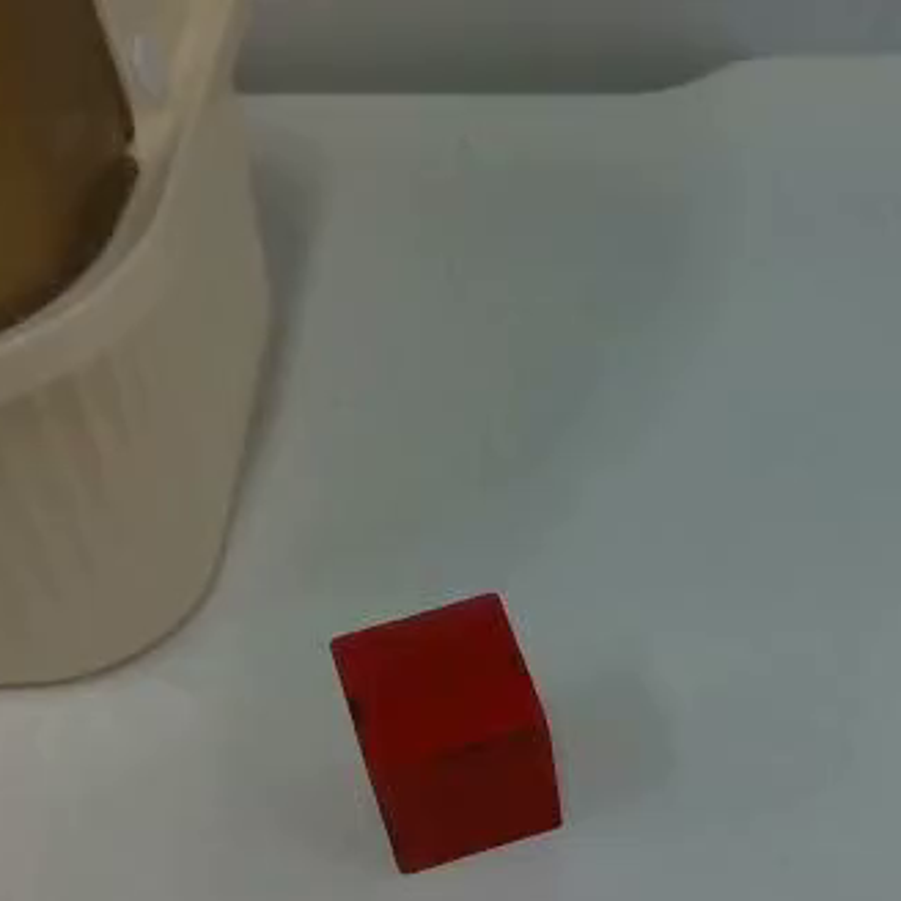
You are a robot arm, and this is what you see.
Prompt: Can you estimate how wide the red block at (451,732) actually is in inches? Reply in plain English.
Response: About 1.9 inches across.

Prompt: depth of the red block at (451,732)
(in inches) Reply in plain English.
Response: It's roughly 17.2 inches from the lens.

